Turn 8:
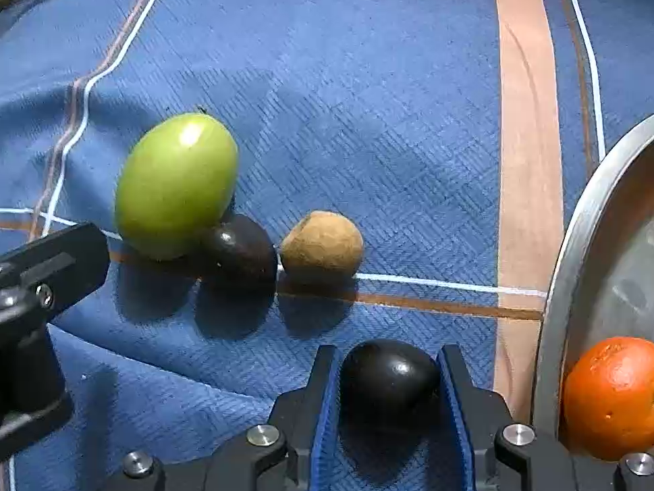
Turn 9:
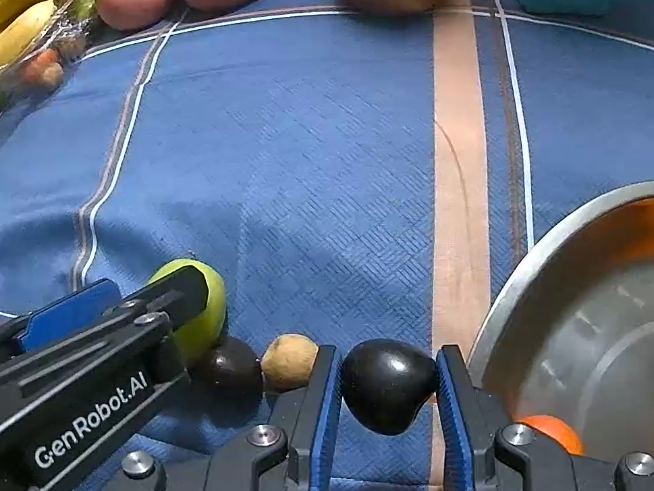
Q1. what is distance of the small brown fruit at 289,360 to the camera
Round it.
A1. 16 centimeters.

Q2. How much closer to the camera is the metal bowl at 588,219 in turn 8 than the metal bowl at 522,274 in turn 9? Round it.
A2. 4 centimeters.

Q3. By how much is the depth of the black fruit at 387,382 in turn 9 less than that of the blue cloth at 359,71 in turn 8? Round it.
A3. 5 centimeters.

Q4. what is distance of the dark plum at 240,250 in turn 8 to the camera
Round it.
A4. 12 centimeters.

